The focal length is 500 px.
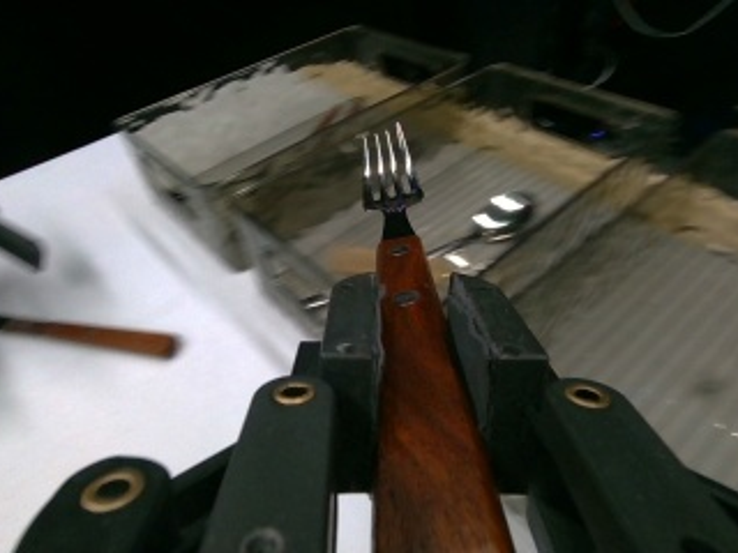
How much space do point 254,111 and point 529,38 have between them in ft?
3.421

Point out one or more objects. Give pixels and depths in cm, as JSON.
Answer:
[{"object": "fork", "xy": [397, 266], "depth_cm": 15.5}]

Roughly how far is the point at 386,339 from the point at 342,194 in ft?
0.999

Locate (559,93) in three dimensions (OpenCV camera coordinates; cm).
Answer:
(14.4, -13.9, 38.1)

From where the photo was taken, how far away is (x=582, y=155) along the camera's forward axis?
0.391 meters

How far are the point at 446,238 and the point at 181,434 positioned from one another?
0.725ft

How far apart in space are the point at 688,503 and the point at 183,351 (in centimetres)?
31.1

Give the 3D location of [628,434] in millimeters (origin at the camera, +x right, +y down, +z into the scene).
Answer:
(31, 19, 61)

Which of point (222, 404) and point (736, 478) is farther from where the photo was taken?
point (222, 404)

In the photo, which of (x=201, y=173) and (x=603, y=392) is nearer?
(x=603, y=392)

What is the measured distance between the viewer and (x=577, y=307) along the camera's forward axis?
0.303m

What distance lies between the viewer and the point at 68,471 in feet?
0.880

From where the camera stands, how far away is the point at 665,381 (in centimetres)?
27.3

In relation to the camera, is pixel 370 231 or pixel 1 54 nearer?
pixel 370 231

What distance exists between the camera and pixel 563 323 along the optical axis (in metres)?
0.299

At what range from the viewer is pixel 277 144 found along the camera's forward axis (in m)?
0.500

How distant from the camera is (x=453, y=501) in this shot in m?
0.062

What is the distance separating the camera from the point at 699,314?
30.3 cm
